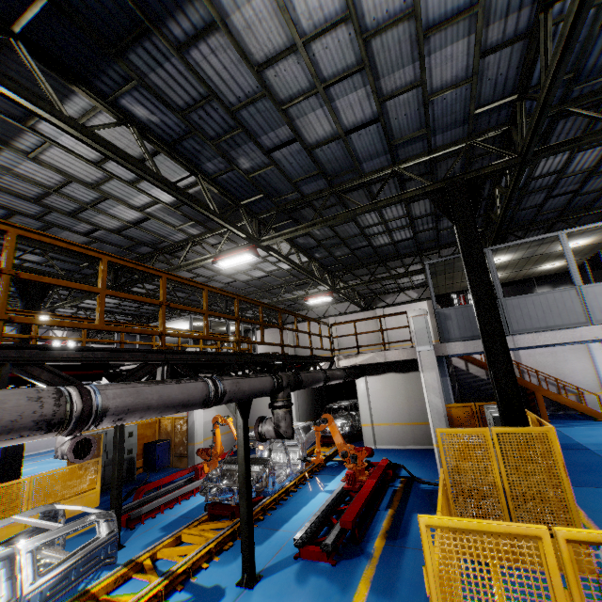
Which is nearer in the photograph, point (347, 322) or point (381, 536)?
point (381, 536)

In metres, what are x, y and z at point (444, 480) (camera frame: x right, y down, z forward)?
(2.85, 3.56, 5.99)

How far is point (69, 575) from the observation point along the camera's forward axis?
13.3 ft

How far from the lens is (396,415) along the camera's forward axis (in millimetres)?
13852

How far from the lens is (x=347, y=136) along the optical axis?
24.4ft

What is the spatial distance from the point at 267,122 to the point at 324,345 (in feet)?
64.5

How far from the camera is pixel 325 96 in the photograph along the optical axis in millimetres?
6211

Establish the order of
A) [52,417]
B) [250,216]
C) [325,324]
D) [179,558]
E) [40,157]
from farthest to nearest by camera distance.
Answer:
[325,324] → [250,216] → [40,157] → [179,558] → [52,417]

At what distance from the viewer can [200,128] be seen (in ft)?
22.2

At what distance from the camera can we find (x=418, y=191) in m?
8.14

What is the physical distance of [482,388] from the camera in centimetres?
1948

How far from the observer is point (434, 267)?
11.6 metres

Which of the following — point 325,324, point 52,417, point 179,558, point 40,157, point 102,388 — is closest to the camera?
point 52,417

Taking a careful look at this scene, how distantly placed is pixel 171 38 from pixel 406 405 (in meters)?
14.4

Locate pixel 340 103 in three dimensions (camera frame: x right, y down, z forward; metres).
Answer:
(0.86, -4.26, 6.51)

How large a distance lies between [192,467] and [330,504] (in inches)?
240

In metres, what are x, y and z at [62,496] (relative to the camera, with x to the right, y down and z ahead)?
(-7.41, 6.07, 9.36)

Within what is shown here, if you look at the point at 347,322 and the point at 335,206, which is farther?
the point at 347,322

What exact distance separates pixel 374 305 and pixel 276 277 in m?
9.71

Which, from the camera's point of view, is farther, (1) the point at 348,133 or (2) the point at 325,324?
(2) the point at 325,324

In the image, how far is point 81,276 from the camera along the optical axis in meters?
14.4

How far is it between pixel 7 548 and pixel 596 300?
13.6 metres

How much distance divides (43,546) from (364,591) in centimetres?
556
